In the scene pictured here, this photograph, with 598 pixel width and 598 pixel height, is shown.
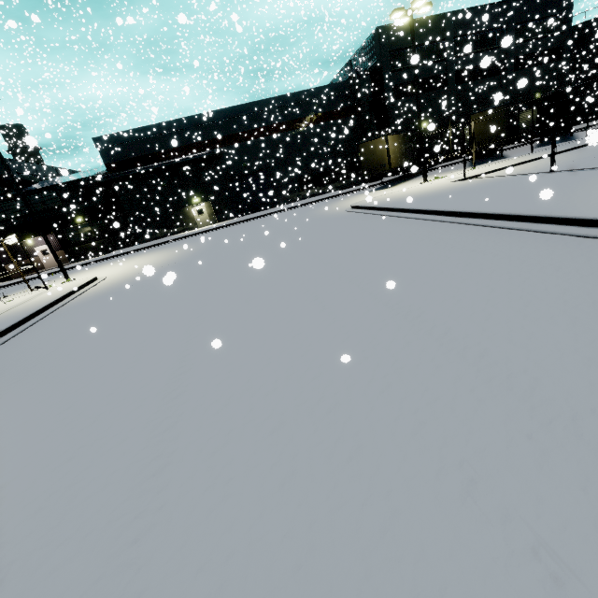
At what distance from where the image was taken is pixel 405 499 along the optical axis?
2271 mm

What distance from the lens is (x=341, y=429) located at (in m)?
3.02

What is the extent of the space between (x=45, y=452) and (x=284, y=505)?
3.44 metres

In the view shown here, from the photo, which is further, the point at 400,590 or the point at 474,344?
the point at 474,344

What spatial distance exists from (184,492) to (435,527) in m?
2.14

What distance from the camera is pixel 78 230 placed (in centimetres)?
3206

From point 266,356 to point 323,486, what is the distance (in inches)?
94.1

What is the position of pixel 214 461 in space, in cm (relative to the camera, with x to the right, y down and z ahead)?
(-86, 165, 305)

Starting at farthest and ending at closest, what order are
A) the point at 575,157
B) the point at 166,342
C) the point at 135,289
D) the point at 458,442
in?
the point at 575,157 > the point at 135,289 > the point at 166,342 > the point at 458,442

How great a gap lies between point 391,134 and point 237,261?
19552 mm

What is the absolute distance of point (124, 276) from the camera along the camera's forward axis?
16.1 meters

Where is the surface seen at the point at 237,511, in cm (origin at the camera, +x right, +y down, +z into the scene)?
(-51, 178, 250)

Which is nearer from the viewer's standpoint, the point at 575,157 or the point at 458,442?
the point at 458,442

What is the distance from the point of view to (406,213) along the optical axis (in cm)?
1256

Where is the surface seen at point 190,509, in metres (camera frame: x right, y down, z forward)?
(-0.95, 1.85, 2.62)

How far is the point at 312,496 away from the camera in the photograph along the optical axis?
8.07 ft

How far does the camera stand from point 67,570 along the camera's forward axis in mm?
2389

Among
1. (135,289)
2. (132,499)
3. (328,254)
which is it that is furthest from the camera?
(135,289)

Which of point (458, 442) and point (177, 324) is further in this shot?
point (177, 324)

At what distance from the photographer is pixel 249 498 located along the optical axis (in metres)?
2.58

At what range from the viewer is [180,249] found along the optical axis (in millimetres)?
20969

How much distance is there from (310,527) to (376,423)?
3.62ft

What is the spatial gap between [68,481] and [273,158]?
1408 inches
